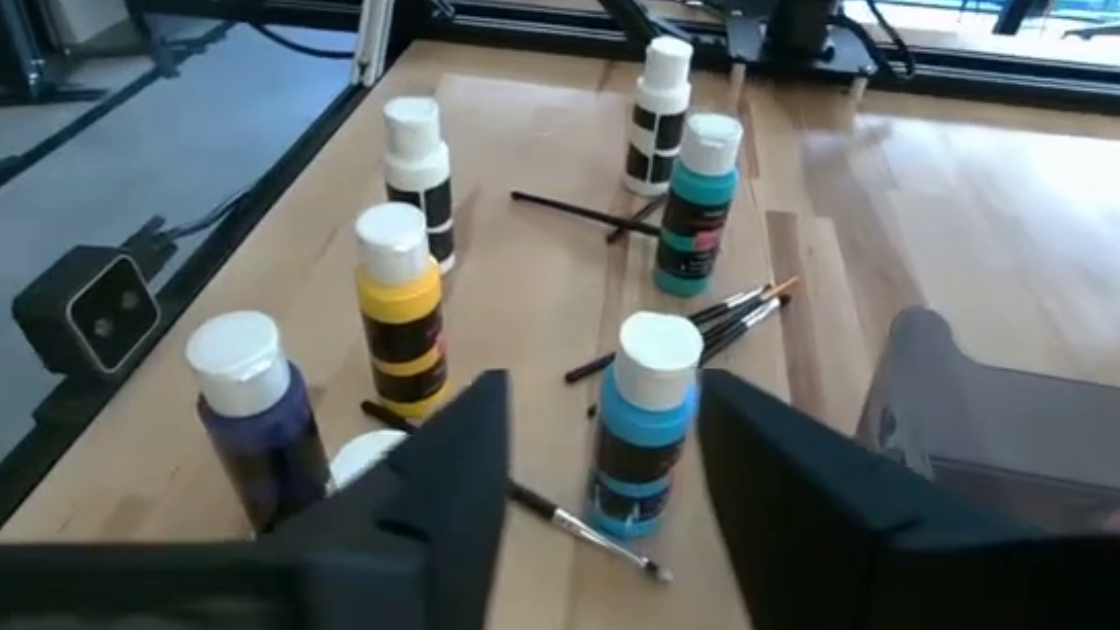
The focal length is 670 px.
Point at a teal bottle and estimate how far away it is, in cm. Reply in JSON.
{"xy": [705, 178], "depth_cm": 33.3}
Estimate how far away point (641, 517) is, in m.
0.256
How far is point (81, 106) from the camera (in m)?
2.235
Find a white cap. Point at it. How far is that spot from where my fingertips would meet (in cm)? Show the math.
Where the fingertips would meet: pixel (615, 390), depth: about 10.9 cm
White cap: pixel (233, 351), depth: about 20.2 cm
Forward = object depth - fingertip depth = 20.2 - 10.9 = 9.3 cm
Right of the fingertips: about -10.7 cm
Down from the fingertips: about 0.4 cm
Total distance = sqrt(forward^2 + right^2 + down^2) = sqrt(9.3^2 + (-10.7)^2 + 0.4^2) = 14.2 cm
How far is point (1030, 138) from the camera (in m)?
0.547
